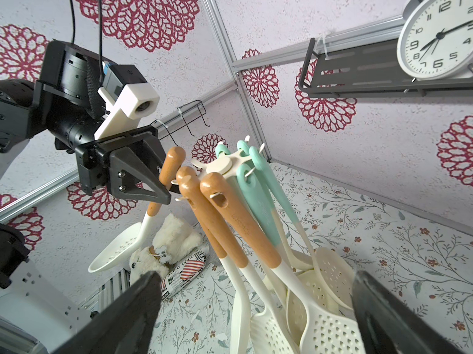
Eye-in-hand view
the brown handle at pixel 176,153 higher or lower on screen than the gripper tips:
higher
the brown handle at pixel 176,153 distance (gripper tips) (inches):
6.5
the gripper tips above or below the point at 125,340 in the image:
above
